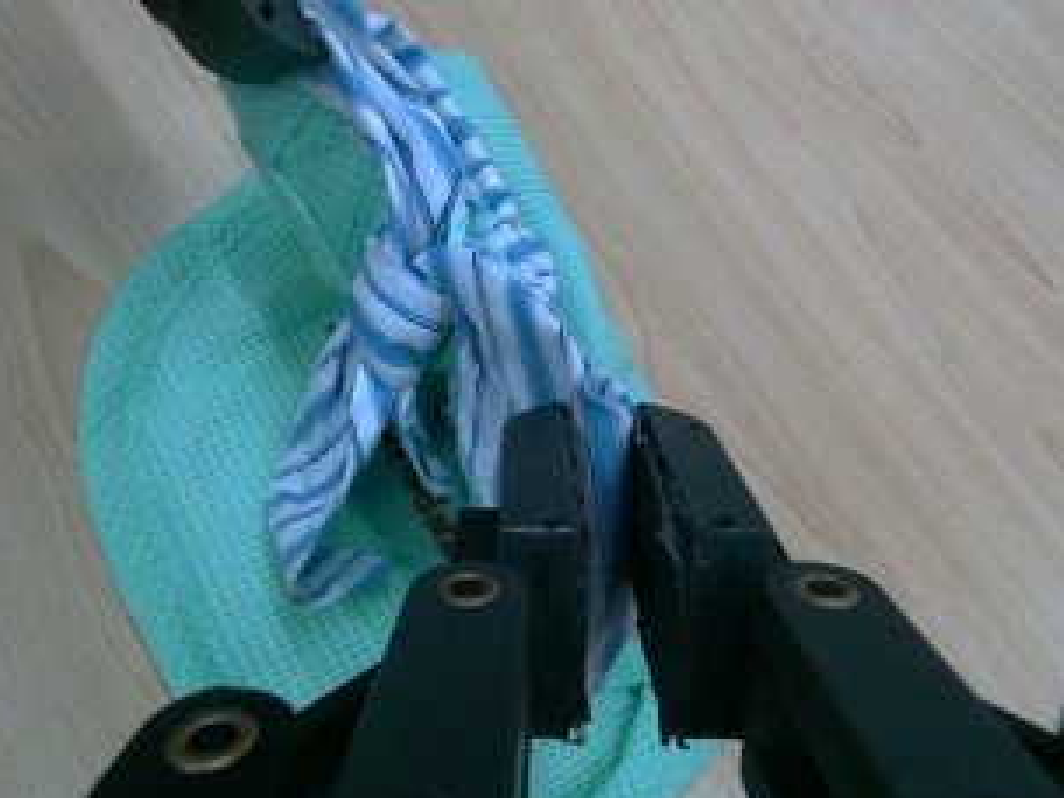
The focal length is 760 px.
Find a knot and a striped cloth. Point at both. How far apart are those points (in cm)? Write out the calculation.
Knot: pixel (397, 313), depth ≈ 10.9 cm
Striped cloth: pixel (456, 281), depth ≈ 10.1 cm
Gap across the image ≈ 1.0 cm
Depth gap = 10.9 - 10.1 = 0.8 cm
Total distance = sqrt(gap across the image^2 + depth gap^2) = sqrt(1.0^2 + 0.8^2) = 1.3 cm
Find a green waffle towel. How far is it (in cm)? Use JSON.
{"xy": [229, 306], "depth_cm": 18.6}
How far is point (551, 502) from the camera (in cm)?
7.5
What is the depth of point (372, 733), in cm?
5.2
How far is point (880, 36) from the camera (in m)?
0.31
